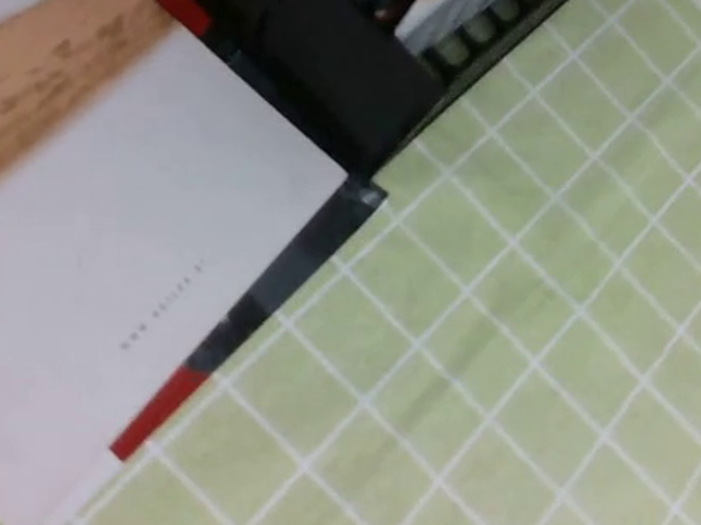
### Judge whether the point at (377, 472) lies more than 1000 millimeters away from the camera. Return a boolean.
false

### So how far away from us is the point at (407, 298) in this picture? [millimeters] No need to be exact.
503

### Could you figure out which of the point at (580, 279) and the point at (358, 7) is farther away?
point at (580, 279)

